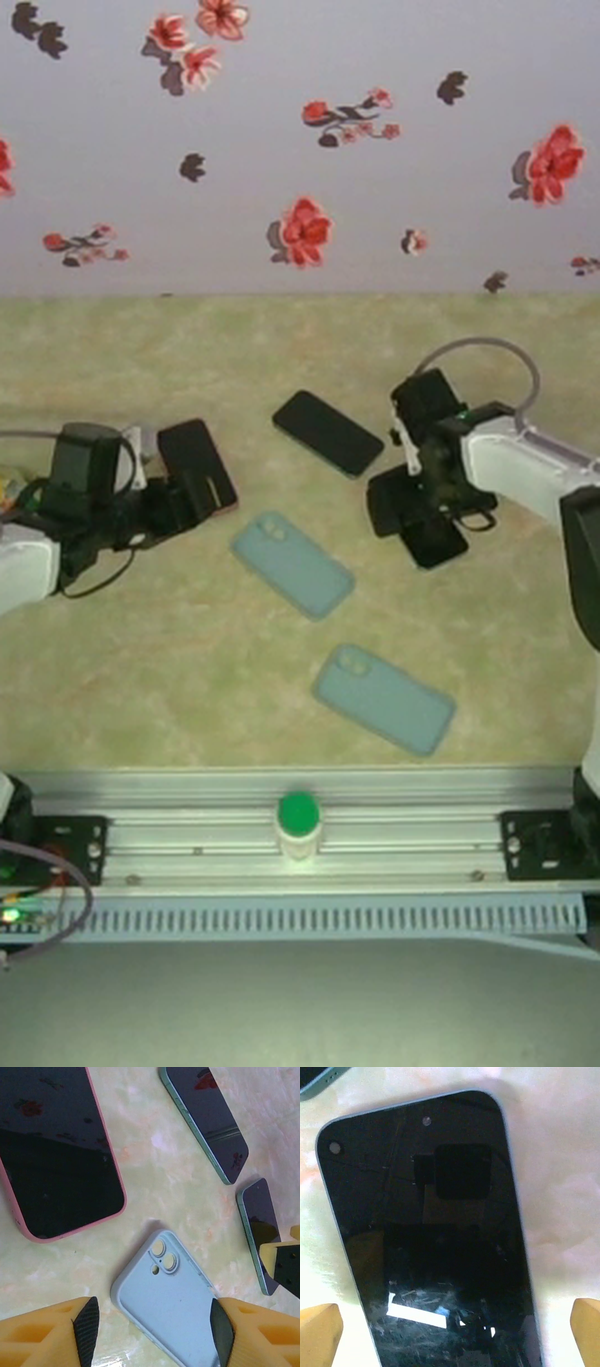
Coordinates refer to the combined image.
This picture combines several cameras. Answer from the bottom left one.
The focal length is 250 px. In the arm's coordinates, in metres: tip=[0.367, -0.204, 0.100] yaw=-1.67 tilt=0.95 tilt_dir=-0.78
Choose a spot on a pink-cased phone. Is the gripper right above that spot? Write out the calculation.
Pink-cased phone: pixel (46, 1147)
Going straight down, the gripper lands at: (69, 1279)
Gap right in the picture ~ -0.025 m
Gap up in the picture ~ 0.078 m
Picture right, in the arm's axes = (cos(yaw), sin(yaw)) = (cos(-1.67), sin(-1.67)) = (-0.099, -0.995)
Picture up, in the arm's axes = (-sin(yaw), cos(yaw)) = (0.995, -0.099)
Move = gap right * picture right + gap up * picture up = -0.025 * (-0.099, -0.995) + 0.078 * (0.995, -0.099) = (0.080, 0.017) m
Target = tip + move = (0.367, -0.204) + (0.080, 0.017) = (0.447, -0.187) m
Length of the move = sqrt(0.080**2 + 0.017**2) = 0.082 m
Lined up (within 0.02 m)? 0.082 >= 0.02, so no
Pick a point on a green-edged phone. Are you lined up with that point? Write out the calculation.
Green-edged phone: pixel (209, 1120)
Going straight down, the gripper lands at: (69, 1279)
Gap right in the picture ~ 0.133 m
Gap up in the picture ~ 0.159 m
Picture right, in the arm's axes = (cos(yaw), sin(yaw)) = (cos(-1.67), sin(-1.67)) = (-0.099, -0.995)
Picture up, in the arm's axes = (-sin(yaw), cos(yaw)) = (0.995, -0.099)
Move = gap right * picture right + gap up * picture up = 0.133 * (-0.099, -0.995) + 0.159 * (0.995, -0.099) = (0.145, -0.148) m
Target = tip + move = (0.367, -0.204) + (0.145, -0.148) = (0.512, -0.352) m
Length of the move = sqrt(0.145**2 + (-0.148)**2) = 0.207 m
Lined up (within 0.02 m)? 0.207 >= 0.02, so no
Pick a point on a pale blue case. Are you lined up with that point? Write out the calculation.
Pale blue case: pixel (168, 1307)
Going straight down, the gripper lands at: (69, 1279)
Gap right in the picture ~ 0.089 m
Gap up in the picture ~ -0.027 m
Picture right, in the arm's axes = (cos(yaw), sin(yaw)) = (cos(-1.67), sin(-1.67)) = (-0.099, -0.995)
Picture up, in the arm's axes = (-sin(yaw), cos(yaw)) = (0.995, -0.099)
Move = gap right * picture right + gap up * picture up = 0.089 * (-0.099, -0.995) + (-0.027) * (0.995, -0.099) = (-0.036, -0.086) m
Target = tip + move = (0.367, -0.204) + (-0.036, -0.086) = (0.331, -0.290) m
Length of the move = sqrt((-0.036)**2 + (-0.086)**2) = 0.093 m
Lined up (within 0.02 m)? 0.093 >= 0.02, so no
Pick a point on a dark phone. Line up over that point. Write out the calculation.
Dark phone: pixel (258, 1223)
Going straight down, the gripper lands at: (69, 1279)
Gap right in the picture ~ 0.236 m
Gap up in the picture ~ 0.060 m
Picture right, in the arm's axes = (cos(yaw), sin(yaw)) = (cos(-1.67), sin(-1.67)) = (-0.099, -0.995)
Picture up, in the arm's axes = (-sin(yaw), cos(yaw)) = (0.995, -0.099)
Move = gap right * picture right + gap up * picture up = 0.236 * (-0.099, -0.995) + 0.060 * (0.995, -0.099) = (0.036, -0.241) m
Target = tip + move = (0.367, -0.204) + (0.036, -0.241) = (0.403, -0.445) m
Length of the move = sqrt(0.036**2 + (-0.241)**2) = 0.244 m
Lined up to begin with (within 0.02 m)? 0.244 >= 0.02, so no
